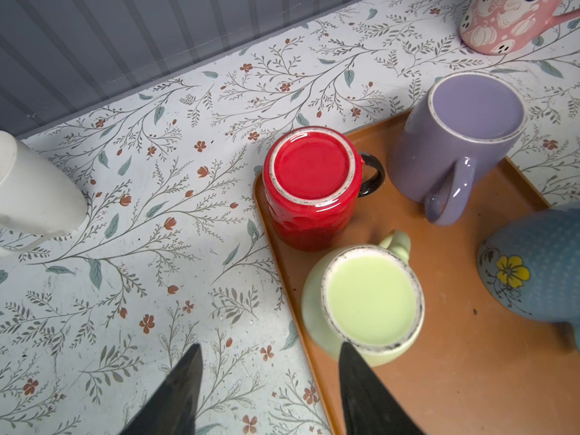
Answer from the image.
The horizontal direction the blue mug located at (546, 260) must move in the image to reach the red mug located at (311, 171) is left.
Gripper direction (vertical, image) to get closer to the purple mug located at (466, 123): up.
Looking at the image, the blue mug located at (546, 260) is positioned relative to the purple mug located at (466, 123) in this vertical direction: down.
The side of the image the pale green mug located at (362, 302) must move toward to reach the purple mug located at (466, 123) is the right.
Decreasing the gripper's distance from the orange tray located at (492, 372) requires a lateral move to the right.
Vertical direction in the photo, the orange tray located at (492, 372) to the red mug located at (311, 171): up.
